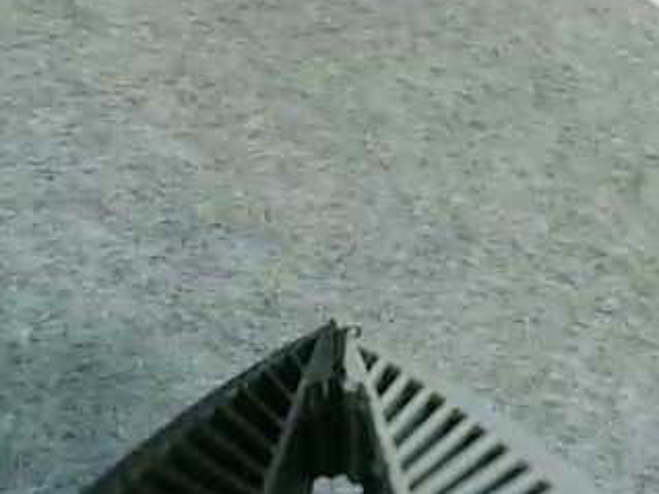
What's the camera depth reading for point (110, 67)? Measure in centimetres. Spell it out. Thirty-one centimetres
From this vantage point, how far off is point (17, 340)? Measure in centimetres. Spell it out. Twenty-four centimetres
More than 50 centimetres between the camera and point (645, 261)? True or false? False
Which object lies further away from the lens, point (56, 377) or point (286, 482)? Point (56, 377)
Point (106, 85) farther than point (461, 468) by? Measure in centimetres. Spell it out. Twenty-one centimetres
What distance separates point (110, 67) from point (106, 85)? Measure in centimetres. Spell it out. One centimetre
